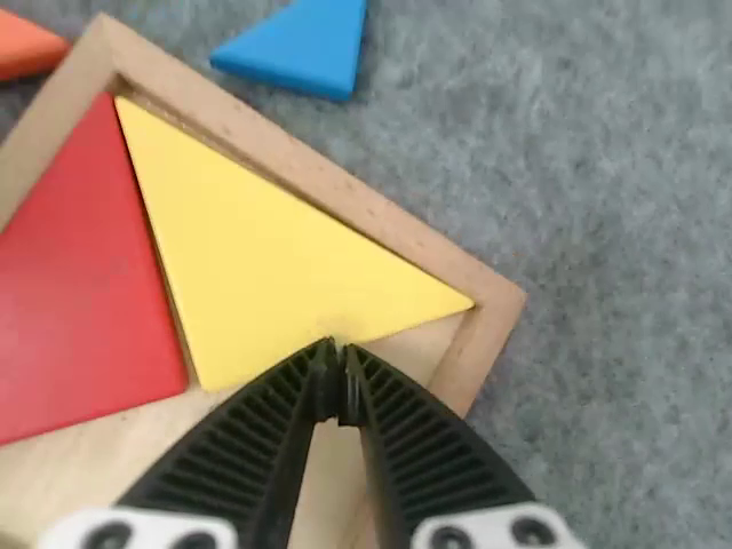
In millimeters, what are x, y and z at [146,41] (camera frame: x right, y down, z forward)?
(-53, -54, 119)

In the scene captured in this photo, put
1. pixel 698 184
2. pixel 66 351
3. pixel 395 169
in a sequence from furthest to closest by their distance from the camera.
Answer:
pixel 698 184
pixel 395 169
pixel 66 351

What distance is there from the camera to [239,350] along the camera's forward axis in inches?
4.81

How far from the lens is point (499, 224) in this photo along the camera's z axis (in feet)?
0.48

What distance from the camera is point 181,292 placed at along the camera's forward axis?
11.9cm

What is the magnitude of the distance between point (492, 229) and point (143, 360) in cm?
9.6

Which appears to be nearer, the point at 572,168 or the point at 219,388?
the point at 219,388

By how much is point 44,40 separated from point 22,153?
0.088ft

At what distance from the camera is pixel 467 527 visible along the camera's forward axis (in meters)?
0.07

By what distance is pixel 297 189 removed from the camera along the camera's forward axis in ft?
0.42

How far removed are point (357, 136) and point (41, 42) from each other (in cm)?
7.5

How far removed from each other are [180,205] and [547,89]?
10.8cm

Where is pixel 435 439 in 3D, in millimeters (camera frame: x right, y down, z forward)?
(11, 30, 93)

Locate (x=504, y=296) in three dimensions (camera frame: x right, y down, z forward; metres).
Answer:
(0.034, 0.006, 0.136)

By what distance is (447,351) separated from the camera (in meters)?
0.14

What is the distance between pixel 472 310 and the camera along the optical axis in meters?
0.14

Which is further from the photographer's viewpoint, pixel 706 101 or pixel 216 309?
pixel 706 101

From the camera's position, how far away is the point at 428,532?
7.4cm

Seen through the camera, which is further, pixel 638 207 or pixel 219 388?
pixel 638 207

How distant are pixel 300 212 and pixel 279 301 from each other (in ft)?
0.07

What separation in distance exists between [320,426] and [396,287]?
40mm

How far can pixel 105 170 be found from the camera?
114 mm

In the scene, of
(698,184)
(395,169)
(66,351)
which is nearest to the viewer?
(66,351)
